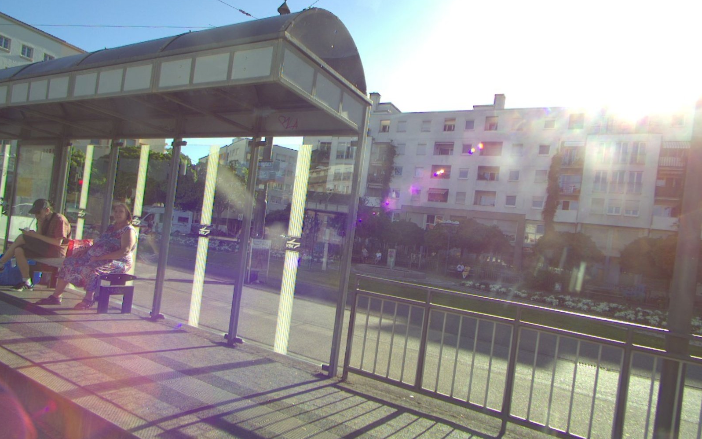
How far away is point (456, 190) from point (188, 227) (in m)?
31.1

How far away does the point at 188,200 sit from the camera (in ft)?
150

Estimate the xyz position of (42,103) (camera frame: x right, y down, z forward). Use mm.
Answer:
(-3222, -1163, 4426)

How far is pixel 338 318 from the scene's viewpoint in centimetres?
843

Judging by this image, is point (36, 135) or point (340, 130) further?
point (36, 135)

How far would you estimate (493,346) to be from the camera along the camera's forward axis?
830 centimetres

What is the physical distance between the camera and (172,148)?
17.4ft

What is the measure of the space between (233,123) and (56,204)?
389cm

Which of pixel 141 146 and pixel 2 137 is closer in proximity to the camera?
pixel 141 146

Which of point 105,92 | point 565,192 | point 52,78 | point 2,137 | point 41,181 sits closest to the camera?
point 105,92

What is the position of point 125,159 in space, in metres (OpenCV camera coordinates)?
(-22.39, -5.74, 42.18)

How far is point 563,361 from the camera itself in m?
7.90

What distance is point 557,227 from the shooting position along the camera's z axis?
158 ft

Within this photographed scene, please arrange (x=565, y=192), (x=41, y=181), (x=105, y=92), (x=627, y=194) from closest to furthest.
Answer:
1. (x=105, y=92)
2. (x=41, y=181)
3. (x=627, y=194)
4. (x=565, y=192)

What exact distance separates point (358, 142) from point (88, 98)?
2.57 metres

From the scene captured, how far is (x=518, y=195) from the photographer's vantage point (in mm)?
49855

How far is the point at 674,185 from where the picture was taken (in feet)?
147

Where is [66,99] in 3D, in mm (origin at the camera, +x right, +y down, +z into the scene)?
(-2815, -1138, 4198)

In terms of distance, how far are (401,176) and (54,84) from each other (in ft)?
175

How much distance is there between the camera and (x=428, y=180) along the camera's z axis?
5488cm

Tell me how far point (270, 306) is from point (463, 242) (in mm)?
32570

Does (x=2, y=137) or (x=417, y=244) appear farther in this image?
(x=417, y=244)

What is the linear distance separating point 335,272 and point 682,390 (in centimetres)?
1313
